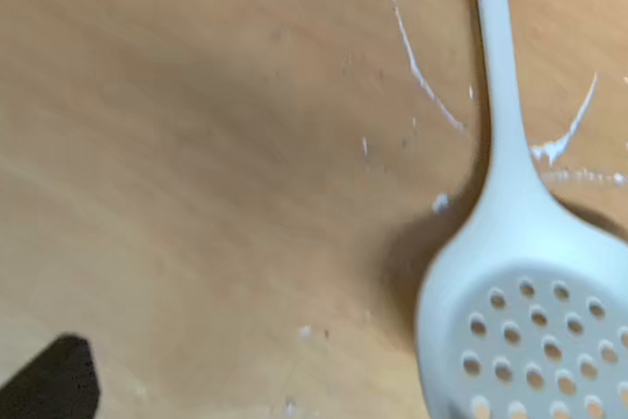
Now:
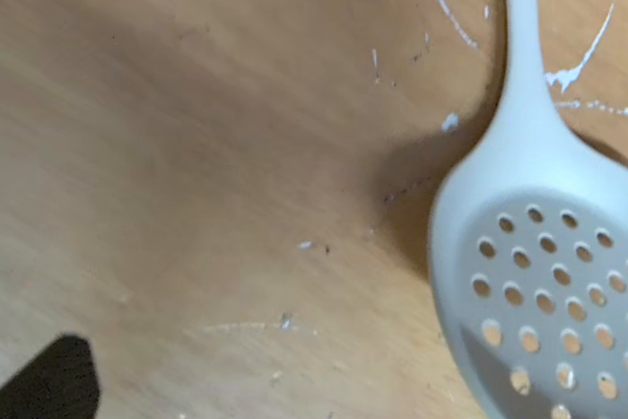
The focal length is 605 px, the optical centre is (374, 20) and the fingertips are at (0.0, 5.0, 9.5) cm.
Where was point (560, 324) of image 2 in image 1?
[549, 399]
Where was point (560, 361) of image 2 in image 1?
out of view
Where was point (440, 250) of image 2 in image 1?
[428, 330]
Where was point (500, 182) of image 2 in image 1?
[489, 258]
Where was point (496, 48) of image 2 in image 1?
[480, 127]
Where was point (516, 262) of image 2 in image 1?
[506, 337]
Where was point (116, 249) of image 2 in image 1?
[130, 345]
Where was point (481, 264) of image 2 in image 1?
[472, 341]
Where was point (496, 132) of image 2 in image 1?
[483, 209]
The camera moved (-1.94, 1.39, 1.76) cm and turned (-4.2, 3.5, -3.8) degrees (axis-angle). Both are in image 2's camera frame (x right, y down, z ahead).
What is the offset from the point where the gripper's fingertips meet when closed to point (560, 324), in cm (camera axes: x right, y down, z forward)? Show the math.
Same point in image 1: (549, 399)
Lens distortion: small
Corrected for the turn = (549, 399) rotated by (4.2, -3.5, 3.8) degrees = (481, 344)
Parallax in x = 481 − 560 = -79 px
Pixels from centre = 481 − 374 = 107 px
Depth = (focal length × move right − pixels from centre × move ahead) ÷ parallax = (605 × (-1.94) − 107 × 1.76) ÷ (-79) = (-1173.7 − 188.32) ÷ (-79) = -1362.02 ÷ (-79) = 17.2 cm
Right of the camera ≈ 5.2 cm
Down from the camera ≈ 8.1 cm
Offset = (right, down, depth) − fingertips = (5.2, 8.1, 17.2) − (0.0, 5.0, 9.5) = (5.2, 3.1, 7.7) cm
Between the fingers? no
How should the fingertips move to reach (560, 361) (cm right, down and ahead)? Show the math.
Same point in image 1: out of view, so can't triangulate
Depth ≈ 17.4 cm
Right of the camera ≈ 5.3 cm
Down from the camera ≈ 9.2 cm
Offset = (right, down, depth) − fingertips = (5.3, 9.2, 17.4) − (0.0, 5.0, 9.5) = (5.3, 4.2, 7.9) cm
Between the fingers? no
